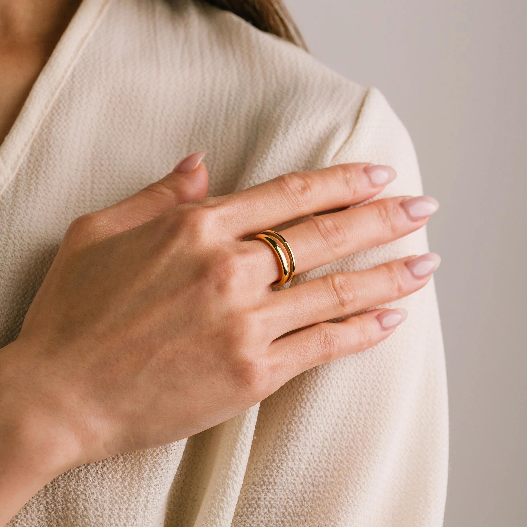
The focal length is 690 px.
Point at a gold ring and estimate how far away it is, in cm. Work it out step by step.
Position in the image: (279, 255)
Edge pixels: (269, 230), (290, 280)
Span in pixels = √((290 - 269)² + (280 - 230)²) = 54 px
Real span ≈ 1.9 cm
Distance = focal length · real span / span in pixels = 690 · 1.9 / 54 = 24.3 cm
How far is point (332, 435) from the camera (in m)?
0.259
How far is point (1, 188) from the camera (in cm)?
27.0
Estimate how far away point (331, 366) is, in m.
0.257
